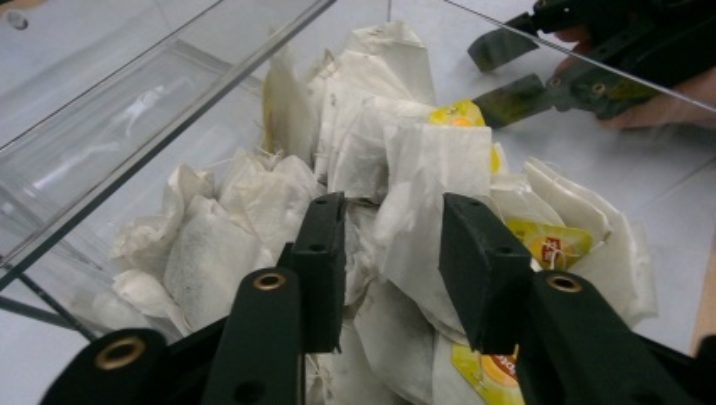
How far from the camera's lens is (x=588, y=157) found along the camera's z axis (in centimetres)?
20.8

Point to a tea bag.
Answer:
(423, 194)

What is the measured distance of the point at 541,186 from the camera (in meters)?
0.14

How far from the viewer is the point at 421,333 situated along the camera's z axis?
0.12 metres

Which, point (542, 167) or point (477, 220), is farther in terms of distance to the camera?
point (542, 167)

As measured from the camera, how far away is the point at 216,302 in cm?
11.9

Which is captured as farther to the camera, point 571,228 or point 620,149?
point 620,149

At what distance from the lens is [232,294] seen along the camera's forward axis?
0.12 m

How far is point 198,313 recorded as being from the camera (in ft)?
0.40

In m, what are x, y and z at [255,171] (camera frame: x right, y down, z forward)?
(-0.036, -0.011, 0.129)

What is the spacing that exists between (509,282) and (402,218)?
0.128ft

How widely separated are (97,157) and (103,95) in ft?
0.19

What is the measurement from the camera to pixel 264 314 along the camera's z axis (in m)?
0.06

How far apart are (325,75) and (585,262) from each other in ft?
0.40

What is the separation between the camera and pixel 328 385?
110mm

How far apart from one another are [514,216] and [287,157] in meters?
0.09

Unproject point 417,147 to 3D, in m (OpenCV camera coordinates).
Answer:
(0.020, -0.019, 0.125)

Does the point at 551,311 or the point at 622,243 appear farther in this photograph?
the point at 622,243
